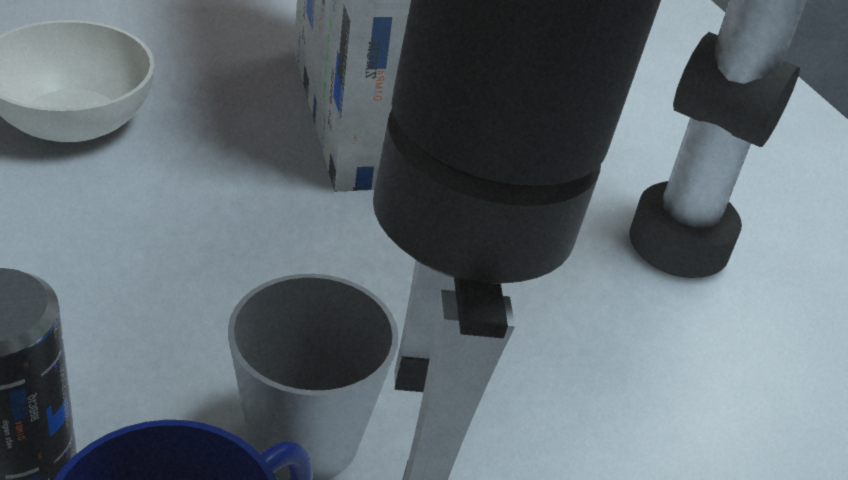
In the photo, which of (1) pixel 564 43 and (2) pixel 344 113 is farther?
(2) pixel 344 113

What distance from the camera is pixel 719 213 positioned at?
2.332 feet

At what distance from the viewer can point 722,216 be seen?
0.723 meters

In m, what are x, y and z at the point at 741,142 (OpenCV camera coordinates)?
(0.196, -0.060, 0.671)

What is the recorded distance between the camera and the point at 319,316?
0.571m

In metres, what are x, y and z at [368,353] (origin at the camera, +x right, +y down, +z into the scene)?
(-0.029, 0.059, 0.564)

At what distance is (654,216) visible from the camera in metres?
0.716

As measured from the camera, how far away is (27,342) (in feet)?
1.429

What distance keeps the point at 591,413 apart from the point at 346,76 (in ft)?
0.848

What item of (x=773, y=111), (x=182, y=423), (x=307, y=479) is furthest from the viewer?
(x=773, y=111)

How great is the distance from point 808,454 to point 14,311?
1.430 ft

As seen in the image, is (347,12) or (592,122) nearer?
(592,122)

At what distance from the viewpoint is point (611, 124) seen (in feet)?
0.968

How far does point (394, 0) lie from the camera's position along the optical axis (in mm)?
661

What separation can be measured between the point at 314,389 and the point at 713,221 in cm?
29.2

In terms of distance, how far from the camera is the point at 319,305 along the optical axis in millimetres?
567

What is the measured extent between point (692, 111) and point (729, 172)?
50mm

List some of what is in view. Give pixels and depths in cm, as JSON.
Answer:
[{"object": "cup", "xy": [311, 354], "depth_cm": 58.4}]
